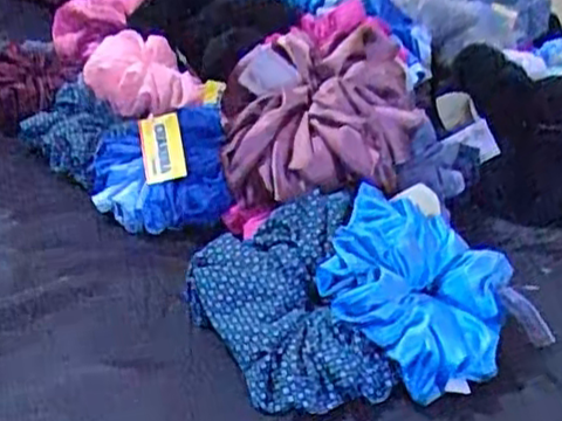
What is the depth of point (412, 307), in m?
0.45
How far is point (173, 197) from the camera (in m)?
0.56
